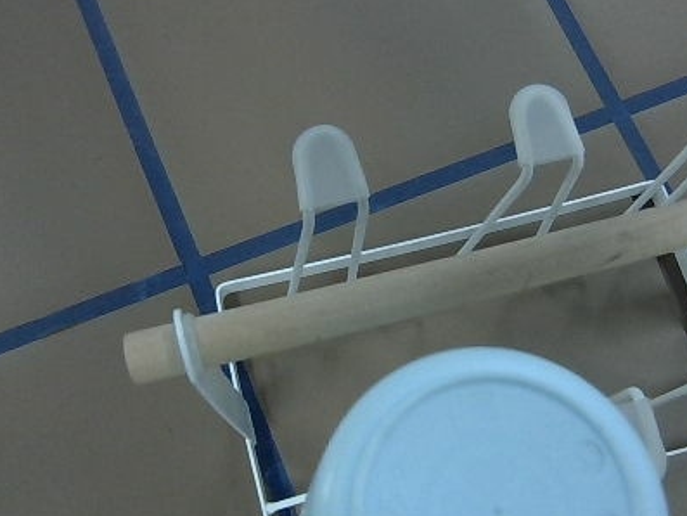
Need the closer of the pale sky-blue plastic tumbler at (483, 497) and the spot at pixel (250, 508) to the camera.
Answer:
The pale sky-blue plastic tumbler at (483, 497).
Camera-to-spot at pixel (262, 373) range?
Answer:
37.8 centimeters.
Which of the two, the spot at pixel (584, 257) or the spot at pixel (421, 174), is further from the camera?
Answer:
The spot at pixel (421, 174).
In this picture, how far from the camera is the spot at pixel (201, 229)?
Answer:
40.1 centimeters.
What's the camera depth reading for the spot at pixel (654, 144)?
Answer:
41.6 centimeters.
